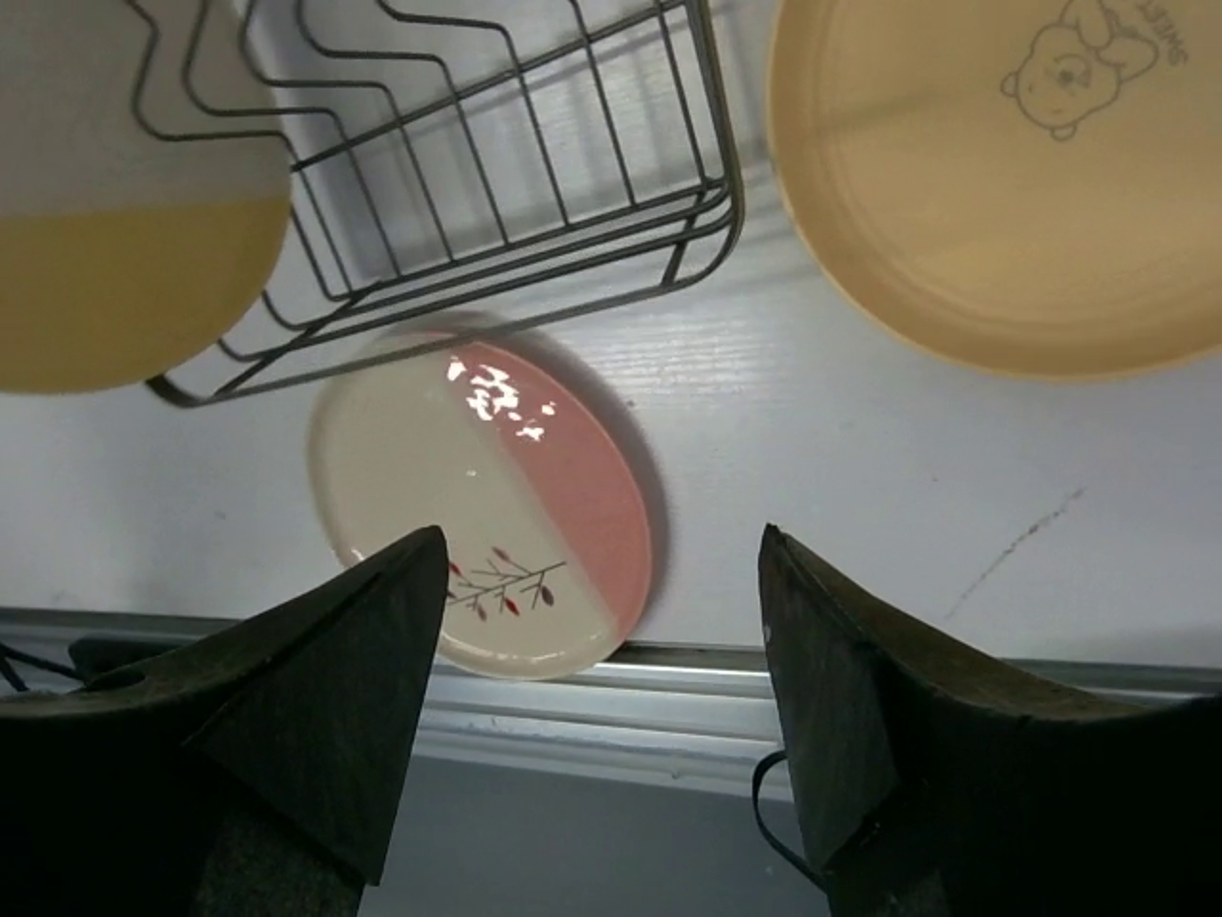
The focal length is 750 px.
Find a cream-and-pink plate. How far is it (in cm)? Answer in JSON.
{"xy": [464, 440], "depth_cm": 39.1}
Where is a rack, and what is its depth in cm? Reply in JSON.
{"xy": [510, 157], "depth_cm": 32.2}
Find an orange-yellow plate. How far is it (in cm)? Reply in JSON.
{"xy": [999, 170], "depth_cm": 26.2}
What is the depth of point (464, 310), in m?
0.363
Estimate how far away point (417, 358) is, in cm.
38.0
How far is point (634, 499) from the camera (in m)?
0.367
